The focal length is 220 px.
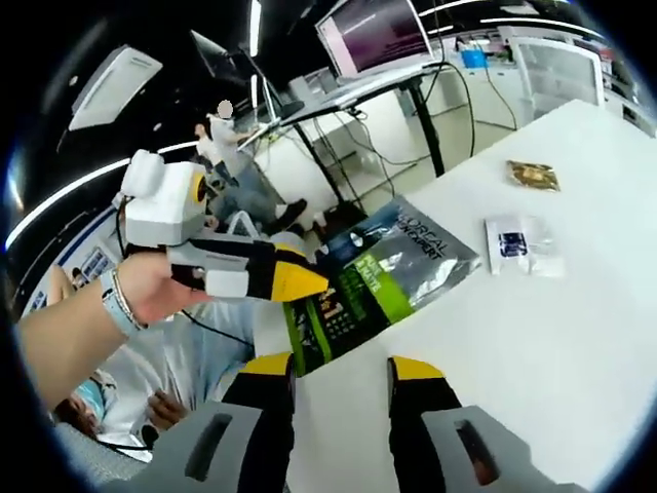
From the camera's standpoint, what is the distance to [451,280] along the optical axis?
0.138 metres

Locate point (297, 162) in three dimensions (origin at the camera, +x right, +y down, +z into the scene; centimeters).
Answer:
(-30.6, -64.1, 135.4)

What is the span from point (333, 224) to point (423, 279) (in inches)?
52.60

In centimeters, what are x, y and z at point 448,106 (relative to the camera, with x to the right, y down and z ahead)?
(156.0, -222.7, 234.7)

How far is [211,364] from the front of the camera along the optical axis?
449 millimetres

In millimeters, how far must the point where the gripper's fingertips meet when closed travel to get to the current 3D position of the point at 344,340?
21

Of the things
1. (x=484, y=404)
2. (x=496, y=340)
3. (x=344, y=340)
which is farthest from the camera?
(x=344, y=340)

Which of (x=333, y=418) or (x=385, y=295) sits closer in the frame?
(x=333, y=418)

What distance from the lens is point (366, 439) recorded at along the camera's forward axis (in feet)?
0.296

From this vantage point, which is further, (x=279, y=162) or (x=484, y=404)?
(x=279, y=162)

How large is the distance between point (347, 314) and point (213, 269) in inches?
4.15

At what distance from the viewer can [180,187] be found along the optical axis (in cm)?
11.9

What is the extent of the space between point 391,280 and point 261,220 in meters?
1.311

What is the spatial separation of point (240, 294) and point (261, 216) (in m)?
1.278

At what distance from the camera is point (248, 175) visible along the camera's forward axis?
160.7cm

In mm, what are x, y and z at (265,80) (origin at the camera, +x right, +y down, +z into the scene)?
(-382, -877, 760)

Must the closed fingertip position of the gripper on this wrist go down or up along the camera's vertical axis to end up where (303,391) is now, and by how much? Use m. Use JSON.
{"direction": "down", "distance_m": 0.039}

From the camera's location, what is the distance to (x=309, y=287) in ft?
0.588

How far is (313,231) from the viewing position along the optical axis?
5.243ft

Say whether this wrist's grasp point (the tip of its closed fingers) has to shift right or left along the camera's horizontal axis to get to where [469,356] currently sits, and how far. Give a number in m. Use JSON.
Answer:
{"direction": "right", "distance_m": 0.061}

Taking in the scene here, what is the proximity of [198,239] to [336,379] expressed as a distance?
16.5 cm

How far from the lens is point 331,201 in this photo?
1590 millimetres

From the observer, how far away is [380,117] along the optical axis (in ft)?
4.522

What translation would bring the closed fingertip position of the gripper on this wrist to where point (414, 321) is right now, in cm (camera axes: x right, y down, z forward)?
(3.6, -1.3, 0.4)

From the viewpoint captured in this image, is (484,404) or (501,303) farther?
(501,303)

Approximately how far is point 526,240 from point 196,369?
68.7 cm

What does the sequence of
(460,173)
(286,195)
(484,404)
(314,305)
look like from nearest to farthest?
(484,404) → (314,305) → (460,173) → (286,195)
